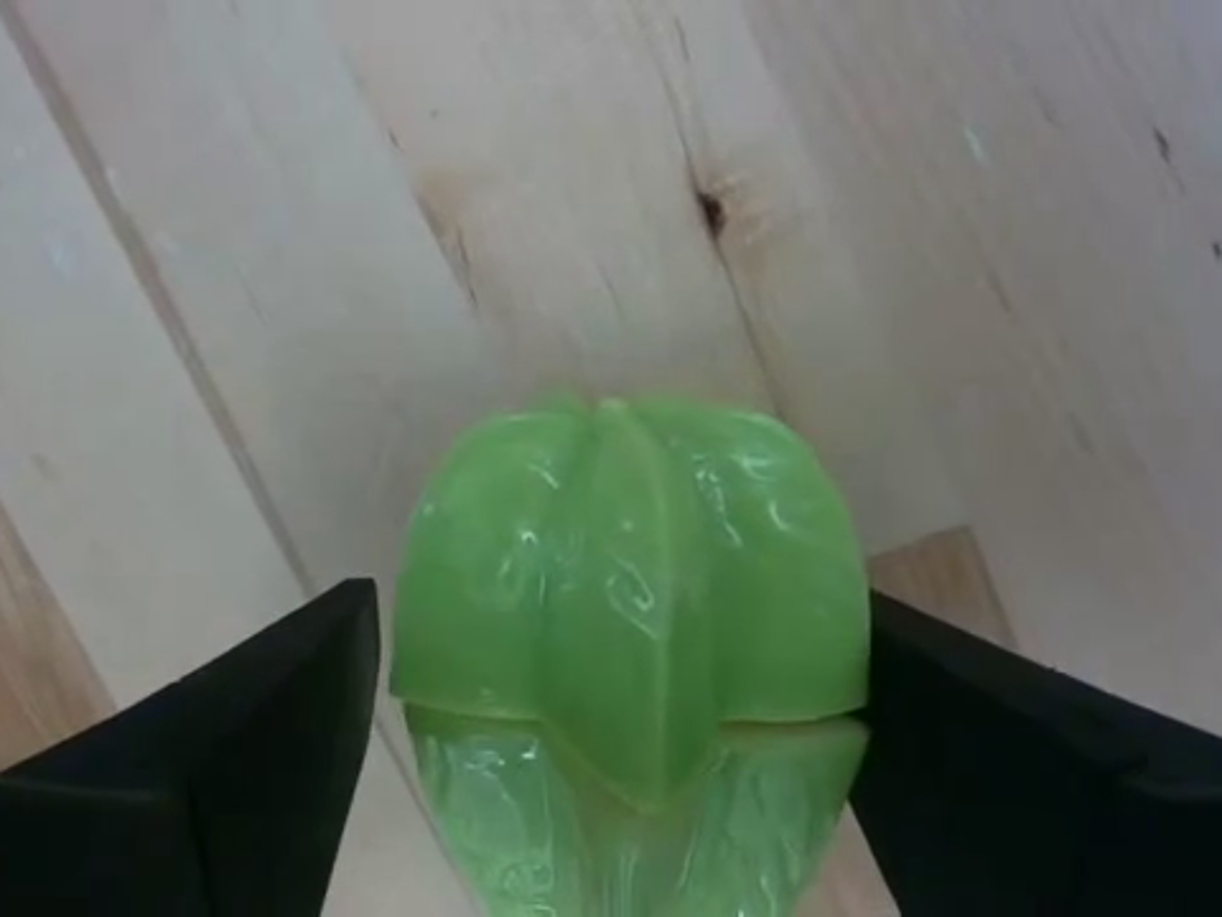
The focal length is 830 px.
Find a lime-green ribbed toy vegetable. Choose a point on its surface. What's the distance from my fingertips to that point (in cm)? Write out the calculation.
Where the fingertips would meet: at (581, 611), depth ≈ 11.0 cm
Lime-green ribbed toy vegetable: at (635, 610), depth ≈ 8.1 cm
Ahead = object depth - fingertip depth = 8.1 - 11.0 = -2.9 cm
Right of the fingertips ≈ 0.3 cm
Down from the fingertips ≈ -0.5 cm
Distance = sqrt(ahead^2 + right^2 + down^2) = sqrt((-2.9)^2 + 0.3^2 + (-0.5)^2) = 3.0 cm
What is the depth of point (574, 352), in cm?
11.2
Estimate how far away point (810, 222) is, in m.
0.10
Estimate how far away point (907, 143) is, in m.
0.10
